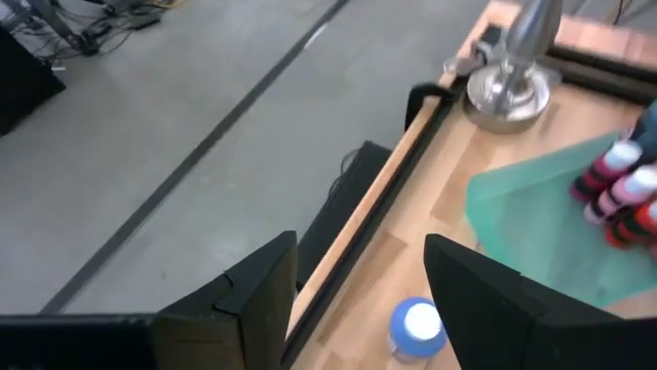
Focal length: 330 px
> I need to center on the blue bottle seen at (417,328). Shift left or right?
Hmm, right.
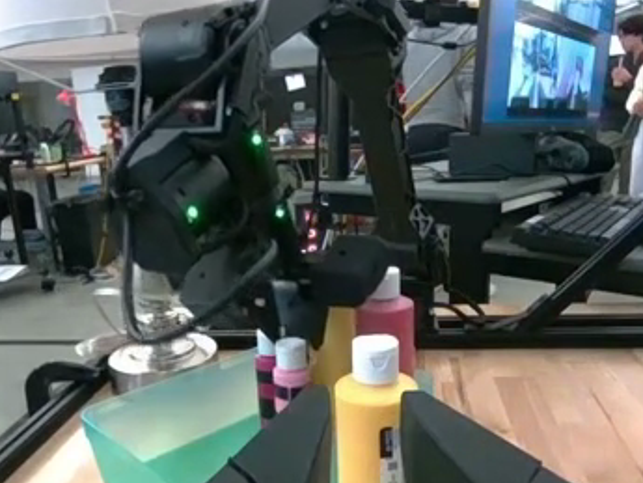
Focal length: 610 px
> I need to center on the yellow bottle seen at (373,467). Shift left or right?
Hmm, right.
